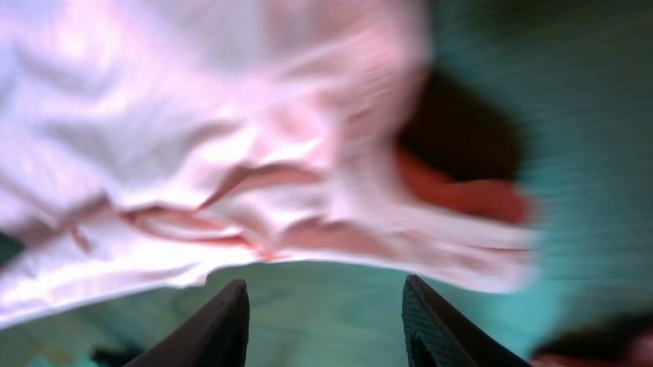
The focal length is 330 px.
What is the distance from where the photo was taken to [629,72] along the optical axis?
11.0 centimetres

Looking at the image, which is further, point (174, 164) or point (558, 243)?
point (174, 164)

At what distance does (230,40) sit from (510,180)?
0.144 metres

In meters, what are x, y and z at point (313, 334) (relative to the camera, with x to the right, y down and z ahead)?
(-0.009, 0.139, 0.299)

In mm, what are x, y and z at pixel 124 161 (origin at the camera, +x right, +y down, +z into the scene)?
(-148, -15, 245)

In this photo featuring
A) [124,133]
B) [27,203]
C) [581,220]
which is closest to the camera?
[581,220]

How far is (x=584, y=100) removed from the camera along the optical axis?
11.9 cm

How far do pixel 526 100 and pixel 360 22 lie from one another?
0.071m

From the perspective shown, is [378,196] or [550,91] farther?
[378,196]

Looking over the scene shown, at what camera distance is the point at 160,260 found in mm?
301

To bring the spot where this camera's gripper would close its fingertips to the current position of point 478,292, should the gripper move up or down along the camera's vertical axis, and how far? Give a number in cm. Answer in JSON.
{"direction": "down", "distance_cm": 3.0}

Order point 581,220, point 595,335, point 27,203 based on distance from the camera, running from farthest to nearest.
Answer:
point 27,203
point 595,335
point 581,220

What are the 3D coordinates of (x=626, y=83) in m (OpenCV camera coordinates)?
(0.103, -0.034, 0.112)

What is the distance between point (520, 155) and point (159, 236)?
26.7cm

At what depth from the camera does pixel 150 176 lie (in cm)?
24.5

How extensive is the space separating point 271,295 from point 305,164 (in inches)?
5.88

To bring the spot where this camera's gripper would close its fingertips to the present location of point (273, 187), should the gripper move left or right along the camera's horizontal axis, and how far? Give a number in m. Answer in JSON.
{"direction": "left", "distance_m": 0.030}

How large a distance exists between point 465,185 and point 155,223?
0.240 m

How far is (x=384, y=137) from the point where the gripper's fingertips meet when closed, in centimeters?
8.9

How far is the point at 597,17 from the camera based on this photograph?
104 mm

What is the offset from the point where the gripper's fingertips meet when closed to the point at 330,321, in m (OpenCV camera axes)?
(0.006, 0.081, 0.180)

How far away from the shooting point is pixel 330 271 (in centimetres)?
23.3

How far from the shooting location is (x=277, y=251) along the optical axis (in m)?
0.239

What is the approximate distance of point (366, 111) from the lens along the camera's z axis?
6.00 inches

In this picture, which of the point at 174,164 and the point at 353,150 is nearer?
the point at 353,150

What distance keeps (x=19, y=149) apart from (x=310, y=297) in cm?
28.8

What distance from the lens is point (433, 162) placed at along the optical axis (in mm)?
155
